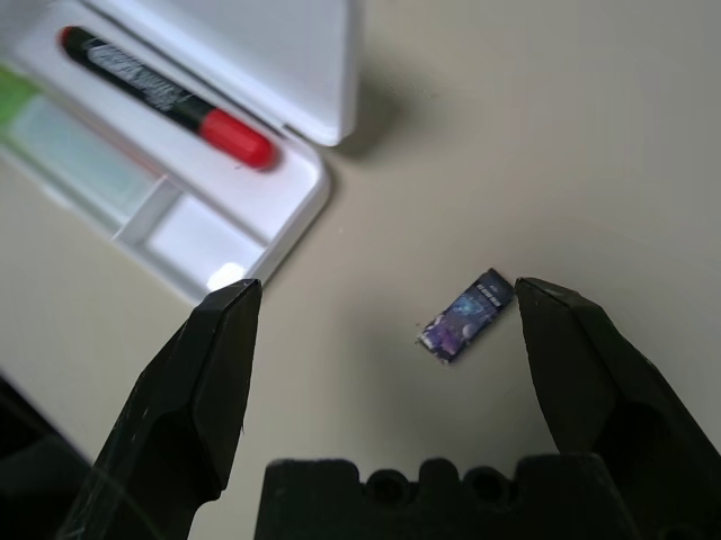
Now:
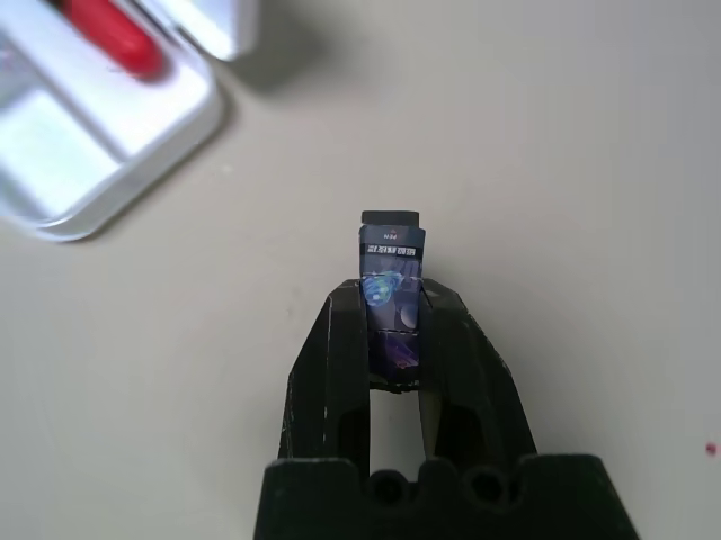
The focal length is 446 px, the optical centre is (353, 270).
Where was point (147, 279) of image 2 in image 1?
[297, 335]
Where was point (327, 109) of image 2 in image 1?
[418, 166]
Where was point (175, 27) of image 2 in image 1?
[283, 126]
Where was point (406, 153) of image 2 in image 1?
[494, 192]
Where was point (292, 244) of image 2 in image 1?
[410, 288]
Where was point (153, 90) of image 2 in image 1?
[273, 178]
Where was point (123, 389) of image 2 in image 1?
[295, 428]
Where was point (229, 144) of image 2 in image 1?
[341, 211]
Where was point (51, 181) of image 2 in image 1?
[210, 268]
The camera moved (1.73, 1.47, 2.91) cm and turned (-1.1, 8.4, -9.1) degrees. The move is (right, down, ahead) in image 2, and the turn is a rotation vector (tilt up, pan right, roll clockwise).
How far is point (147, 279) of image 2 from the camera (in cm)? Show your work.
In image 1: (297, 335)
Lens distortion: small
Without the rotation = (297, 335) rotated by (1.1, -8.4, 9.1) degrees = (220, 313)
Disparity in x = 220 - 147 = 73 px
Pixels from centre = 220 - 353 = -133 px
Depth = (focal length × move right - pixels from centre × move ahead) / disparity = (446 × 1.73 - (-133) × 2.91) / 73 = (771.58 - (-387.03)) / 73 = 1158.61 / 73 = 15.9 cm
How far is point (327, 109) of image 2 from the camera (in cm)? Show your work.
In image 1: (418, 166)
Lens distortion: small
Without the rotation = (418, 166) rotated by (1.1, -8.4, 9.1) degrees = (369, 165)
Disparity in y = 165 - 109 = 56 px
Pixels from centre = 165 - 270 = -105 px
Depth = (focal length × move down - pixels from centre × move ahead) / disparity = (446 × 1.47 - (-105) × 2.91) / 56 = (655.62 - (-305.55)) / 56 = 961.17 / 56 = 17.2 cm
